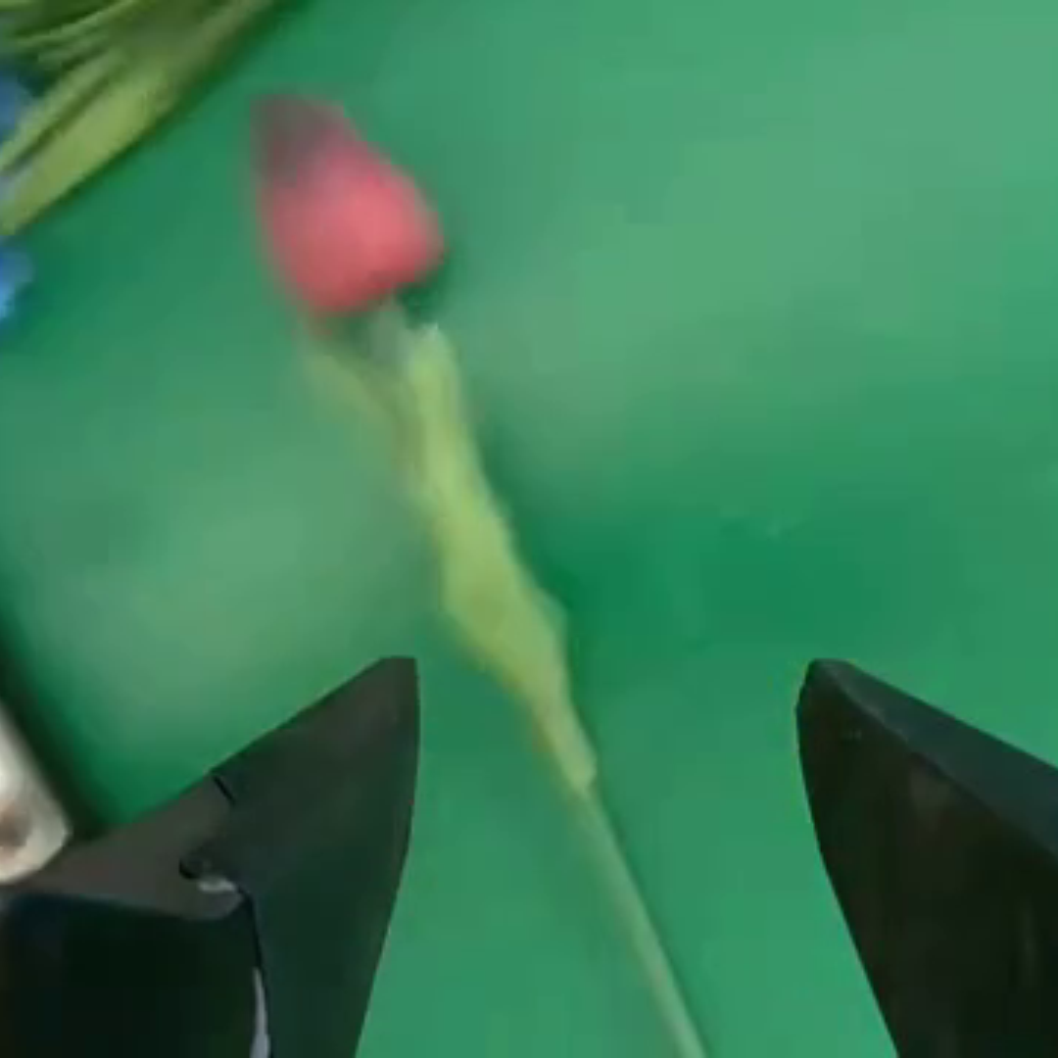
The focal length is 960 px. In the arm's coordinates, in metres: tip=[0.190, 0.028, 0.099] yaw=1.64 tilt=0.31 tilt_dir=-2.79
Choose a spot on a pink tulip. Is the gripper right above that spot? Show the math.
Pink tulip: pixel (342, 218)
Going straight down, the gripper lands at: (584, 593)
Error right in the image ≈ -0.054 m
Error up in the image ≈ 0.085 m
Image right, in the arm's axes = (cos(yaw), sin(yaw)) = (cos(1.64), sin(1.64)) = (-0.069, 0.998)
Image up, in the arm's axes = (-sin(yaw), cos(yaw)) = (-0.998, -0.069)
Move = error right * image right + error up * image up = -0.054 * (-0.069, 0.998) + 0.085 * (-0.998, -0.069) = (-0.081, -0.060) m
Target = tip + move = (0.190, 0.028) + (-0.081, -0.060) = (0.109, -0.032) m
Distance to move = sqrt((-0.081)^2 + (-0.060)^2) = 0.101 m
Lined up (within 0.02 m)? 0.101 >= 0.02, so no
